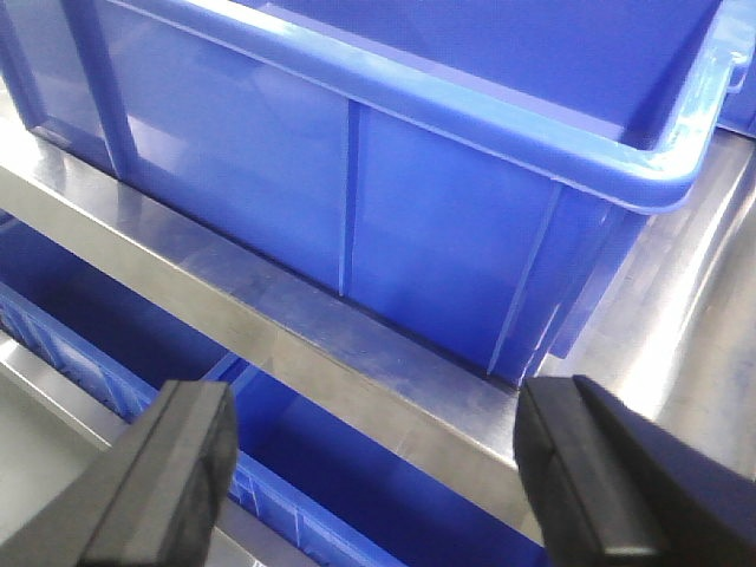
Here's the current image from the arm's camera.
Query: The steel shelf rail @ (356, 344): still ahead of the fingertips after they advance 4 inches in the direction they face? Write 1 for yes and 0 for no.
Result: 1
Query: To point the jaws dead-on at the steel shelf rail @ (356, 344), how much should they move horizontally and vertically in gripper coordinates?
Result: left: 0.4 inches / down: 3.5 inches
